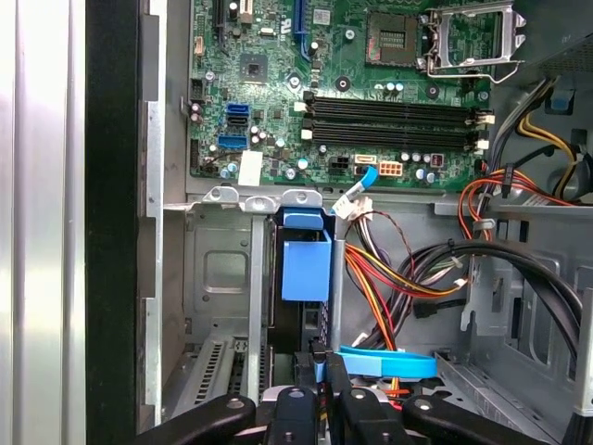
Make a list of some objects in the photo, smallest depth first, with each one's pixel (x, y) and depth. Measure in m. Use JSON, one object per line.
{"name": "blue plastic clip", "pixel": [309, 219], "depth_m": 0.153}
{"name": "blue drive latch", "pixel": [307, 257], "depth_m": 0.159}
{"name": "blue plastic clip", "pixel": [372, 362], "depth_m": 0.167}
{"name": "black cable bundle", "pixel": [564, 306], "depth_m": 0.210}
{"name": "orange and yellow wire", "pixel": [367, 261], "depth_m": 0.252}
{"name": "orange and yellow wire", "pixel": [521, 181], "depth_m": 0.270}
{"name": "orange and yellow wire", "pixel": [524, 127], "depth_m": 0.279}
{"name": "black memory slot", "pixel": [319, 108], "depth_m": 0.286}
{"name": "black memory slot", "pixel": [322, 133], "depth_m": 0.289}
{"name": "metal CPU socket bracket", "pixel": [439, 20], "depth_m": 0.289}
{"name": "green motherboard", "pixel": [327, 91], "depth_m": 0.291}
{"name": "white cable connector", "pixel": [363, 206], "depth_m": 0.299}

